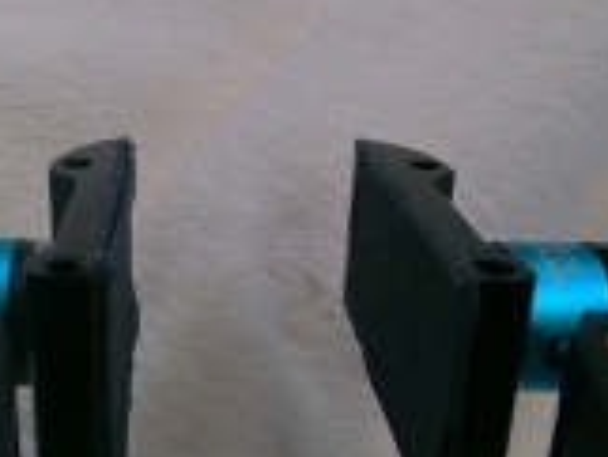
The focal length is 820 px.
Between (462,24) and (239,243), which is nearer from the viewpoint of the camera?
(239,243)

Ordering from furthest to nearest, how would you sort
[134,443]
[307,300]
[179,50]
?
[179,50] → [307,300] → [134,443]

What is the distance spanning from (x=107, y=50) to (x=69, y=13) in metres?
0.01

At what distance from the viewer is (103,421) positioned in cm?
7.7

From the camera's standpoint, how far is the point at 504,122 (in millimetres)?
195

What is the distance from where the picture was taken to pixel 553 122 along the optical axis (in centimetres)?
19.8

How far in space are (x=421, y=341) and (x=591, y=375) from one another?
0.061 feet

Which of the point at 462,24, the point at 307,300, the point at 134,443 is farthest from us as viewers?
the point at 462,24

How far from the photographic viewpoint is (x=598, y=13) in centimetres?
21.9

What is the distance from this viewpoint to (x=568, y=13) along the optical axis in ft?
0.71

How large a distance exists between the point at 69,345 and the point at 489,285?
3.8cm

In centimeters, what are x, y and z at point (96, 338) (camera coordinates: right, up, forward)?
(-1.9, -1.0, 7.4)

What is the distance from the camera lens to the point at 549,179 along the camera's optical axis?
7.53 inches

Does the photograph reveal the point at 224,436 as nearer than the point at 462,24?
Yes

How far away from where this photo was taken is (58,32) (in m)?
0.18

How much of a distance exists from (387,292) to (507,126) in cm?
10.9

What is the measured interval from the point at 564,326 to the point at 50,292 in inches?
1.92

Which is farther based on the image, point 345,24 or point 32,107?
point 345,24

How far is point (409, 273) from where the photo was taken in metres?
0.09

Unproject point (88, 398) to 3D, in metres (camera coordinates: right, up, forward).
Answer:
(-0.020, -0.016, 0.076)

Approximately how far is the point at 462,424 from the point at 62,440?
3.7 cm

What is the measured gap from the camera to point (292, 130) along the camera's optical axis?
0.18 metres

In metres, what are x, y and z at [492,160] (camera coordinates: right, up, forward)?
(0.041, 0.015, 0.190)
